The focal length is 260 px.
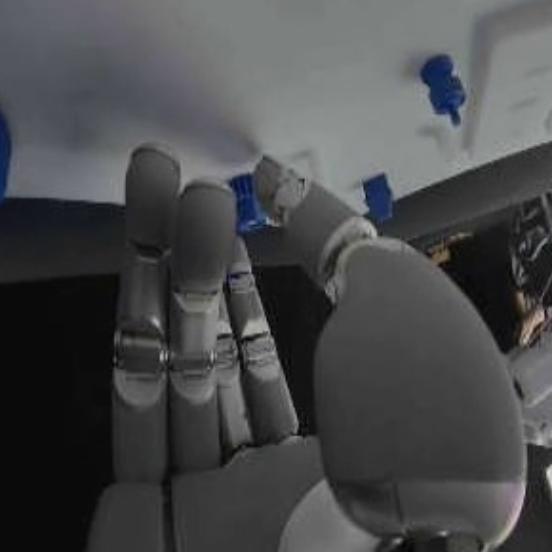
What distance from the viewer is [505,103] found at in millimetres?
88

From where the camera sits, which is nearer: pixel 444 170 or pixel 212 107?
pixel 212 107

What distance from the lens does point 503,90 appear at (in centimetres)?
7.9

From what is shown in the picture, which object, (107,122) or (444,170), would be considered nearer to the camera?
(107,122)

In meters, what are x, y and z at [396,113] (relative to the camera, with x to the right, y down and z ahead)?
(0.056, -0.063, 0.104)

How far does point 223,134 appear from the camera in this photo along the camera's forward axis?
0.10 m

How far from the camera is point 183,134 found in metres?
0.09

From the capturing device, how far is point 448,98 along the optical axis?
7.2 cm

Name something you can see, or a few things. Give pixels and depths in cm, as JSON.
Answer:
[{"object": "blue peg", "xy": [444, 86], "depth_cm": 7.2}]

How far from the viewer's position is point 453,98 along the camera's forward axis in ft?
0.24

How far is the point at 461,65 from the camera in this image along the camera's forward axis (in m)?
0.07

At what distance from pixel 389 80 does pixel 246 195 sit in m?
0.08

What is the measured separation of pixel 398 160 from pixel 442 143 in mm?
34

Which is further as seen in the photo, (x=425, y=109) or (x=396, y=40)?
(x=425, y=109)

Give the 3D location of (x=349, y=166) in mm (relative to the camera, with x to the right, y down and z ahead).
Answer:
(45, -55, 151)

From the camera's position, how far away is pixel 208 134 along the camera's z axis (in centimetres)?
9.7

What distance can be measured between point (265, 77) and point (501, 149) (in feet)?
0.64

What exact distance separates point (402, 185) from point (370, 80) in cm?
13.6
